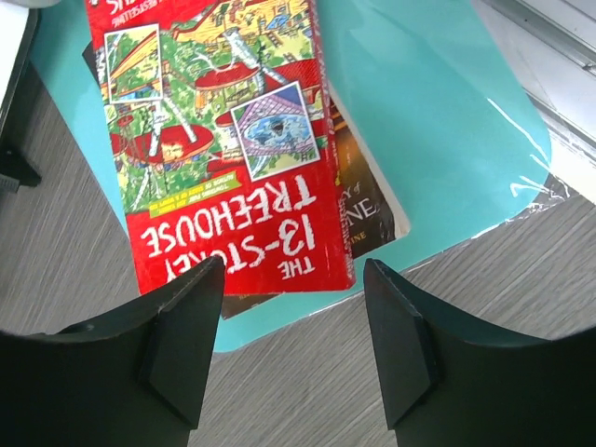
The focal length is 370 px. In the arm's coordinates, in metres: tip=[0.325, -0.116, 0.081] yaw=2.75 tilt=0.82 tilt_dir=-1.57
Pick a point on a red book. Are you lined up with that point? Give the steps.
Red book: at (214, 84)
Going straight down, the gripper lands at: (319, 251)
Offset right in the picture ~ -0.055 m
Offset up in the picture ~ 0.082 m
Picture right, in the arm's axes = (cos(yaw), sin(yaw)) = (cos(2.75), sin(2.75)) = (-0.924, 0.382)
Picture up, in the arm's axes = (-sin(yaw), cos(yaw)) = (-0.382, -0.924)
Move = offset right * picture right + offset up * picture up = -0.055 * (-0.924, 0.382) + 0.082 * (-0.382, -0.924) = (0.019, -0.097) m
Goal = tip + move = (0.325, -0.116) + (0.019, -0.097) = (0.344, -0.213) m
Distance to move = sqrt(0.019**2 + (-0.097)**2) = 0.099 m
Lined up (within 0.02 m)? 0.099 >= 0.02, so no
